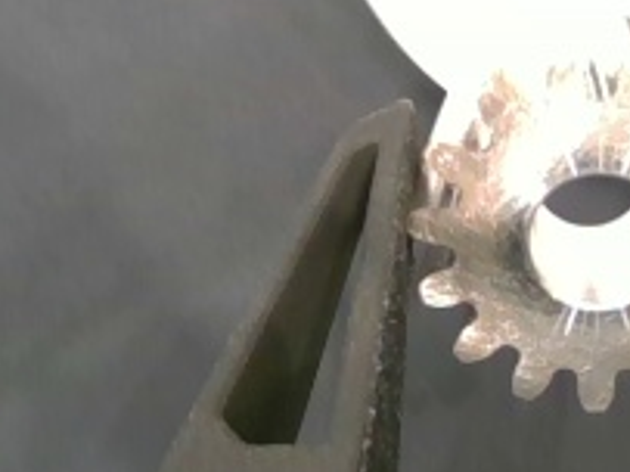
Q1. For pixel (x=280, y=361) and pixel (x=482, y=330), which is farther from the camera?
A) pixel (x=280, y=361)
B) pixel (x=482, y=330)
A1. B

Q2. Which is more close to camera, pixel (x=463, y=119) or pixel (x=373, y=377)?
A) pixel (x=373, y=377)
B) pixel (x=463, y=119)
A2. A

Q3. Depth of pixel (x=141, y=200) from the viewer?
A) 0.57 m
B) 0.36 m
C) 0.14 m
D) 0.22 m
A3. D

